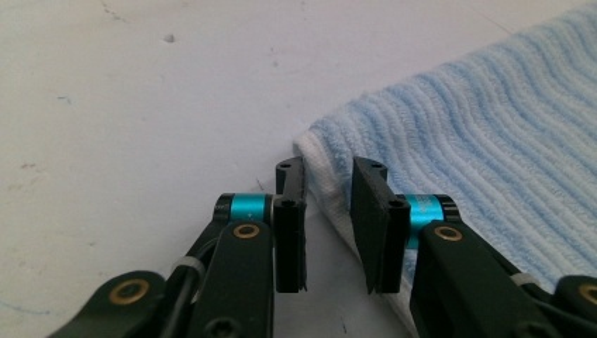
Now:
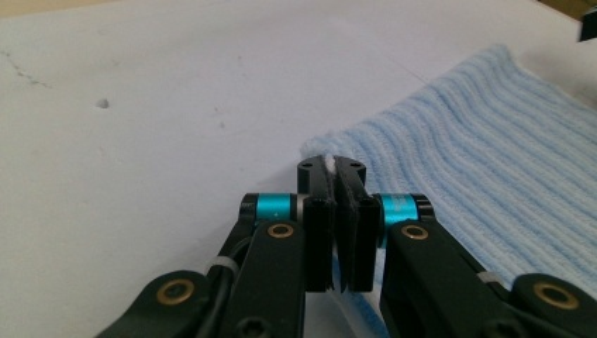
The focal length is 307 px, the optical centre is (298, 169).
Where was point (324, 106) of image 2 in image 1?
[385, 53]
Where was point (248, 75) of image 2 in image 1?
[309, 19]
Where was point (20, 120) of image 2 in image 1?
[102, 48]
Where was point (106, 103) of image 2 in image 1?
[172, 38]
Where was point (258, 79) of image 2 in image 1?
[318, 24]
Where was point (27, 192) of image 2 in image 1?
[100, 106]
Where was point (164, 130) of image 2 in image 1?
[220, 64]
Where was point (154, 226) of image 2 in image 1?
[199, 146]
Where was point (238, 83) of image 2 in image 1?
[297, 27]
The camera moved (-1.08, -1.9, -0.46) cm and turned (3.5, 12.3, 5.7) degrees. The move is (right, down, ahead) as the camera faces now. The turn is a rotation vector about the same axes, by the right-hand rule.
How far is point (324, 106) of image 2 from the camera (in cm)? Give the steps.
Match in image 1: (385, 53)
Lens distortion: small
With the camera's turn undone = (385, 53) rotated by (-3.5, -12.3, -5.7) degrees = (306, 73)
Disparity in y = 73 - 106 = -33 px
Pixels from centre = 73 - 169 = -96 px
Depth = (focal length * move down - pixels from centre * move ahead) / disparity = (307 * (-1.9) - (-96) * (-0.46)) / (-33) = (-583.3 - 44.16) / (-33) = -627.46 / (-33) = 19.0 cm
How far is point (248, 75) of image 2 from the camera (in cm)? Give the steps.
Match in image 1: (309, 19)
Lens distortion: small
With the camera's turn undone = (309, 19) rotated by (-3.5, -12.3, -5.7) degrees = (229, 42)
Disparity in y = 42 - 75 = -33 px
Pixels from centre = 42 - 169 = -127 px
Depth = (focal length * move down - pixels from centre * move ahead) / disparity = (307 * (-1.9) - (-127) * (-0.46)) / (-33) = (-583.3 - 58.42) / (-33) = -641.72 / (-33) = 19.4 cm
